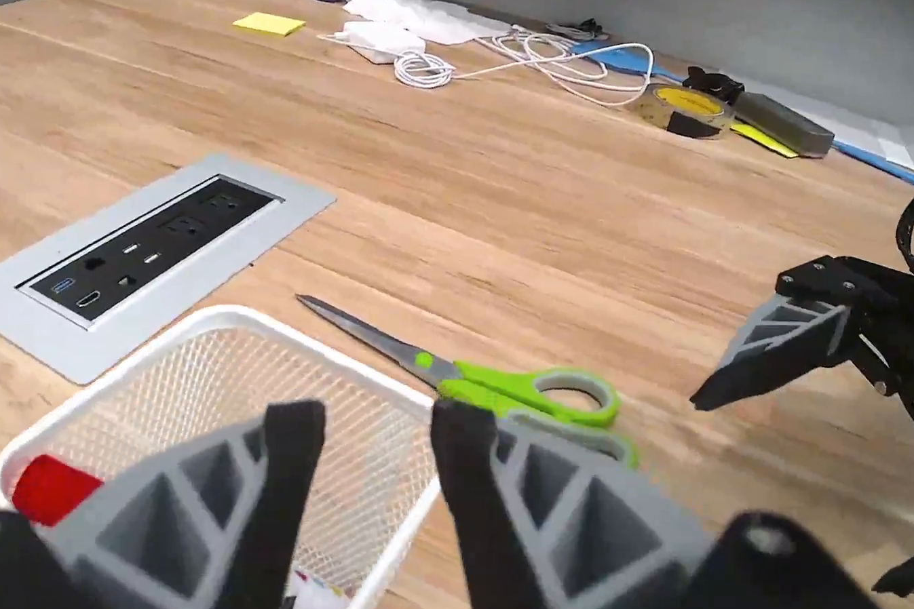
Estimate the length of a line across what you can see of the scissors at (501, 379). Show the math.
Real size ≈ 17.8 cm
Edges: (310, 309), (612, 420)
Size in the image = √((612 − 310)² + (420 − 309)²) = 322 px
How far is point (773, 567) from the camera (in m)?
0.064
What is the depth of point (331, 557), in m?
0.232
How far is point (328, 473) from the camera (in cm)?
22.1
